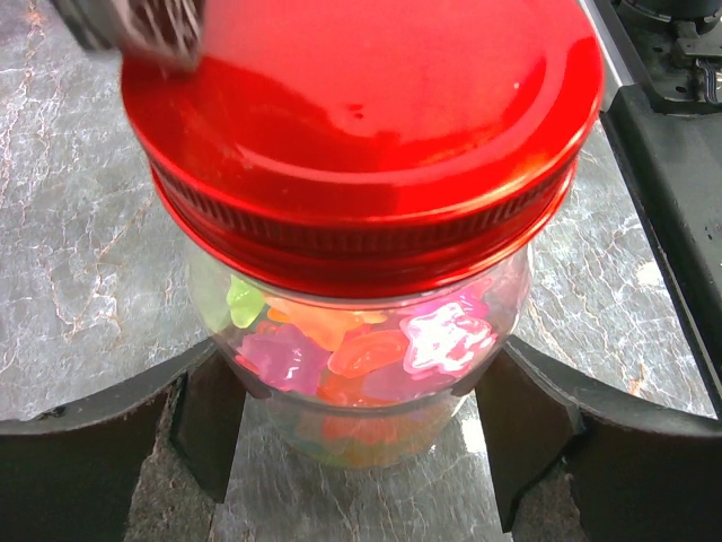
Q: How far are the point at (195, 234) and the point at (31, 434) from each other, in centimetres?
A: Around 3.1 centimetres
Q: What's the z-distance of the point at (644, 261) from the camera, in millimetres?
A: Around 202 millimetres
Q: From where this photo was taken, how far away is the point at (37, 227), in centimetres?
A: Around 20.7 centimetres
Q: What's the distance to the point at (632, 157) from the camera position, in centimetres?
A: Around 24.8 centimetres
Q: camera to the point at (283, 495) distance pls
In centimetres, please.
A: Around 14.9 centimetres
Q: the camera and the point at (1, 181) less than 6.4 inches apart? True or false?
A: False
